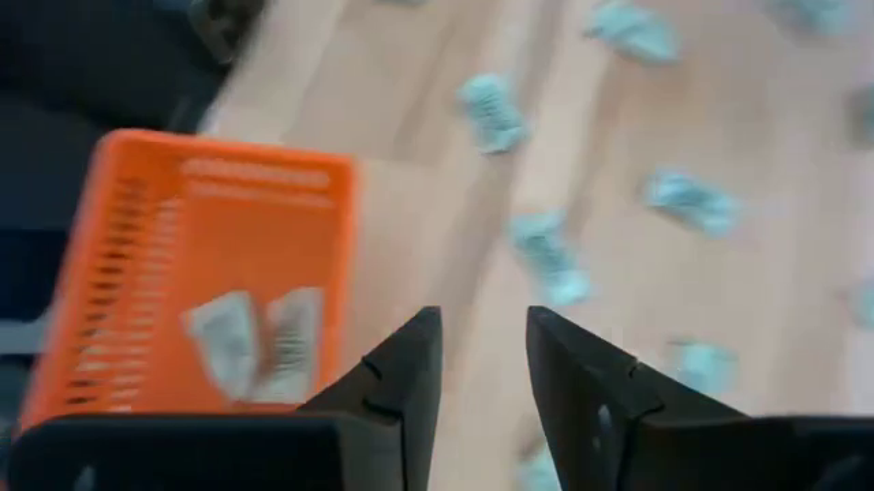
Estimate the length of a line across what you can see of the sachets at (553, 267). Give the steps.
Physical span ≈ 5.6 cm
Endpoints: (533, 214), (567, 305)
Apparent span = √((567 - 533)² + (305 - 214)²) = 97 px
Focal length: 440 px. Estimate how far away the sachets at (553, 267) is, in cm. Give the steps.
Distance = focal length · physical span / apparent span = 440 · 5.6 / 97 = 25.4 cm
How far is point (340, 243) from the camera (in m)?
0.197
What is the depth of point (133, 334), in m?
0.213
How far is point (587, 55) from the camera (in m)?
0.291
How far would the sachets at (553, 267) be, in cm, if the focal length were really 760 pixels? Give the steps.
Distance = focal length · physical span / apparent span = 760 · 5.6 / 97 = 43.9 cm
